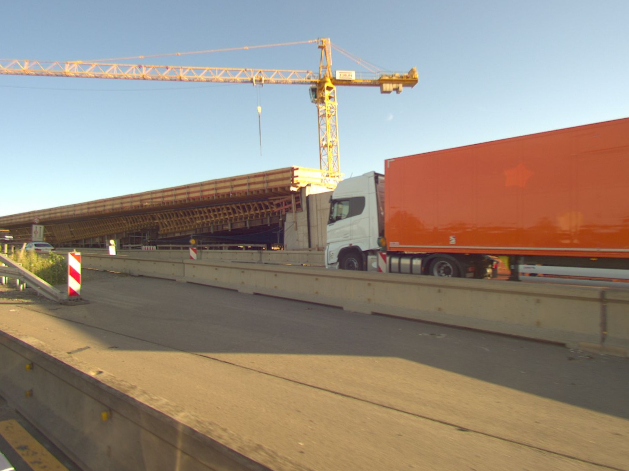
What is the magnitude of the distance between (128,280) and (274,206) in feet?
58.0

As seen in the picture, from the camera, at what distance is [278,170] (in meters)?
27.3

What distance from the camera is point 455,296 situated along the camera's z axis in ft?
22.0

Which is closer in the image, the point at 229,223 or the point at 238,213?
the point at 229,223

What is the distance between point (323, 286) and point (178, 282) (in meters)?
7.21

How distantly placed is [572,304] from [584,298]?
0.16m

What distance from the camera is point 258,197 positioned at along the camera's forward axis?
2955 centimetres

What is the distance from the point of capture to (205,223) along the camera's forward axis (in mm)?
35907

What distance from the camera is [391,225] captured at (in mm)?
13748

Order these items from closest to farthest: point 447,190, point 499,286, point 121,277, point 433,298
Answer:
point 499,286 < point 433,298 < point 447,190 < point 121,277

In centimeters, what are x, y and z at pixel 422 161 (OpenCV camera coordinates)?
(341, -227, 1301)

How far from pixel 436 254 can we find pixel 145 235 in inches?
1495

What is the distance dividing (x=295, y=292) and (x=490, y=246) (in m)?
5.79

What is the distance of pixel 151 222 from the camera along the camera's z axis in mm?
40155

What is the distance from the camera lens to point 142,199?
37.4 meters

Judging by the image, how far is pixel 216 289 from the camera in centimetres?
1215

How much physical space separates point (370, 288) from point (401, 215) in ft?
19.8

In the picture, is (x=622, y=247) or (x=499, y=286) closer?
(x=499, y=286)

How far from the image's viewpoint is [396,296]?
298 inches

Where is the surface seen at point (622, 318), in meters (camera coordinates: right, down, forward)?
(3.75, 0.98, 5.14)

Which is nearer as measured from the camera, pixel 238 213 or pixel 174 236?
pixel 238 213

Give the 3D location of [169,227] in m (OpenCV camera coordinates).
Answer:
(-14.21, -0.79, 38.90)

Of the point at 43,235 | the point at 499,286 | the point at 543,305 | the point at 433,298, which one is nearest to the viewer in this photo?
the point at 543,305
